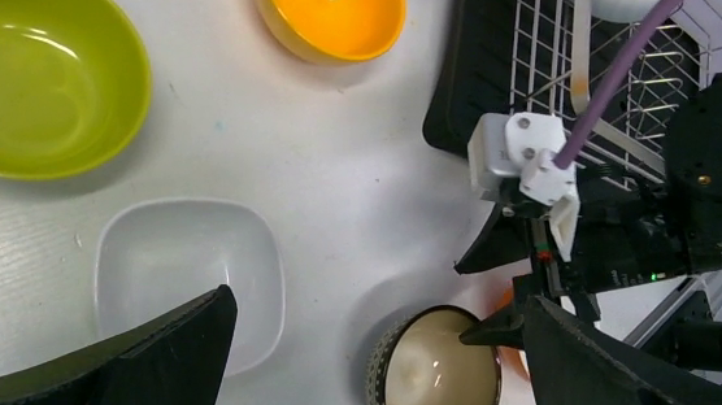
> teleop check: sideways distance from claw to the brown bowl at pixel (433, 391)? (Unit: meters)
0.033 right
> If the hand keeps moving straight where it points, how far until the fingertips are level with the white bowl at pixel (168, 251)? (Unit: meters)
0.110
> sideways offset the white bowl at pixel (168, 251) vs gripper
(Unit: meters)
0.136 left
> Give the along-axis distance from the fingertip plane to the brown bowl at pixel (433, 391). (Unit: meters)
0.091
